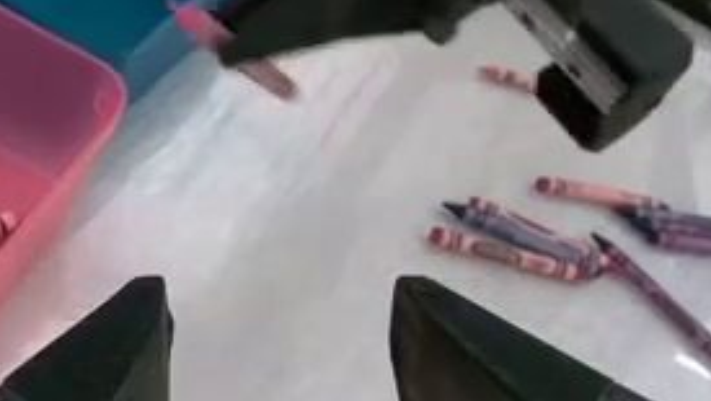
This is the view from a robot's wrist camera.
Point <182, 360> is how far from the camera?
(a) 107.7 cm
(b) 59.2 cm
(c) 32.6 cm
c
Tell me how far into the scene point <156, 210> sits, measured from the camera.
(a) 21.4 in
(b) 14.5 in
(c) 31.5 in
b
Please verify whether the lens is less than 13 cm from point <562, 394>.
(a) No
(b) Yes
b
